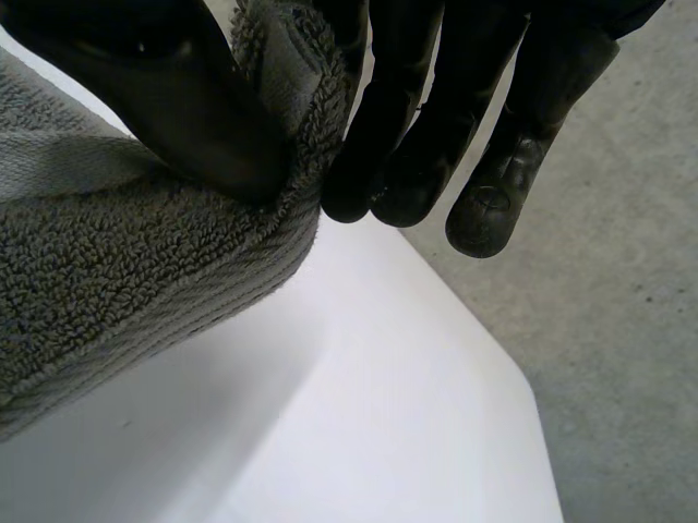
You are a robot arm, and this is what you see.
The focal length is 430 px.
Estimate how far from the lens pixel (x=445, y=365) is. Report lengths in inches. 17.7in
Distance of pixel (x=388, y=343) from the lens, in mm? 384mm
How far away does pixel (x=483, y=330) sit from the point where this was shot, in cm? 67.3cm
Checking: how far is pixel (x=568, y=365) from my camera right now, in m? 0.665m
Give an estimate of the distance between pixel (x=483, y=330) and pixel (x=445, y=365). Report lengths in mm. 251mm
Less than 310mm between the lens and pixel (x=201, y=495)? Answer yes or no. yes
